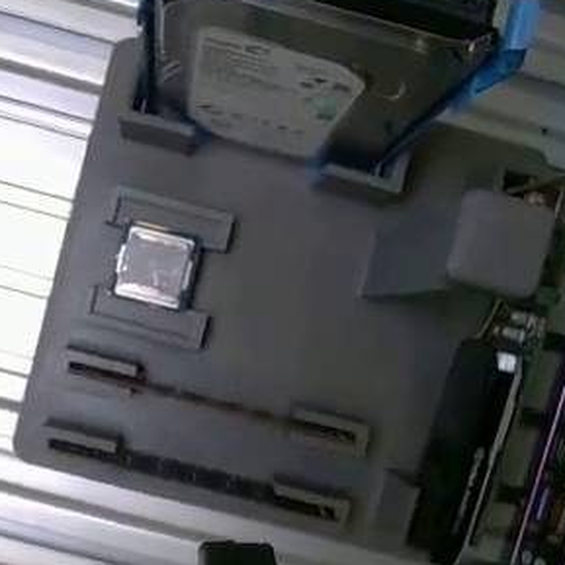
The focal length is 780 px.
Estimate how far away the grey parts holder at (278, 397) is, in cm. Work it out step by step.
Physical span ≈ 16.5 cm
Opposite edges: (221, 509), (311, 173)
Apparent span = √((311 − 221)² + (509 − 173)²) = 348 px
Depth = focal length × physical span / apparent span = 780 × 16.5 / 348 = 37.0 cm
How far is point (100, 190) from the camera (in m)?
0.36
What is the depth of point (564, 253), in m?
0.29
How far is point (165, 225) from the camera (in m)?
0.36
